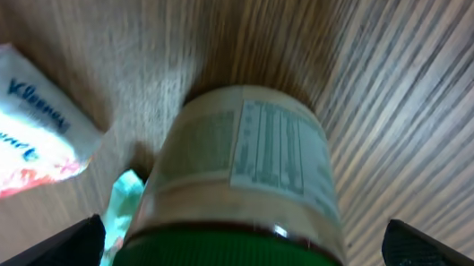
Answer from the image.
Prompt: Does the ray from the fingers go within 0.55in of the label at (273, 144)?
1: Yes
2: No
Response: 2

